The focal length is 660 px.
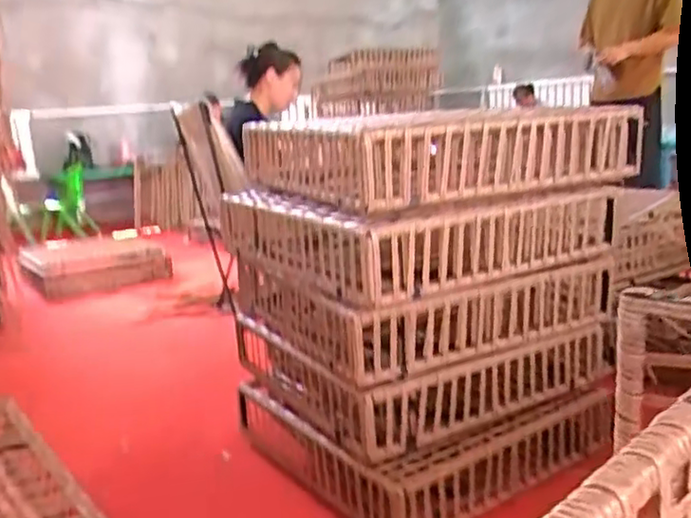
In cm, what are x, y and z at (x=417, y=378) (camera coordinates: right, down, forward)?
(13.2, 22.0, 121.8)

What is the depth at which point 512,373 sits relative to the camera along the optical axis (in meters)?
1.346

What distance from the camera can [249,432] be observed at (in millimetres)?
1596

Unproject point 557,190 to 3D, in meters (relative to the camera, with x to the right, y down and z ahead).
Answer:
(0.405, -0.131, 1.261)

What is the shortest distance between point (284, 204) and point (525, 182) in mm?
482

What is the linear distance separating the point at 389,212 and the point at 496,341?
0.371 m

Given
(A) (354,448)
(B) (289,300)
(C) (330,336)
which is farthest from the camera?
(B) (289,300)

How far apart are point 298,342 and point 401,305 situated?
0.410 meters

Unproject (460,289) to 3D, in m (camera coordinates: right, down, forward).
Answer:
(0.209, 0.056, 1.196)

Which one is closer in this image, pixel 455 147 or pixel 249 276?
pixel 455 147

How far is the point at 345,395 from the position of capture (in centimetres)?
122.9

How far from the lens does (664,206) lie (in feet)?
5.966

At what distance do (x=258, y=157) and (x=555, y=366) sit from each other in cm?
82.3

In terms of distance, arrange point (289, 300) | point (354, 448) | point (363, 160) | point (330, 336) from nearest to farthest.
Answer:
point (363, 160) → point (354, 448) → point (330, 336) → point (289, 300)

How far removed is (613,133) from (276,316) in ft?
2.703

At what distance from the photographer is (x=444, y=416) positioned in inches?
49.79

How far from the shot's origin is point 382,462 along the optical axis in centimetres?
119.4

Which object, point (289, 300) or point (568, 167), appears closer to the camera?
point (568, 167)

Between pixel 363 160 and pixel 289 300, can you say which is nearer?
pixel 363 160

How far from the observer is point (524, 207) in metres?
1.220

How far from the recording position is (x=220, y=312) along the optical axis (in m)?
2.748

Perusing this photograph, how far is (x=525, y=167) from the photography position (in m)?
1.194

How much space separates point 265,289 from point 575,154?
2.604 ft
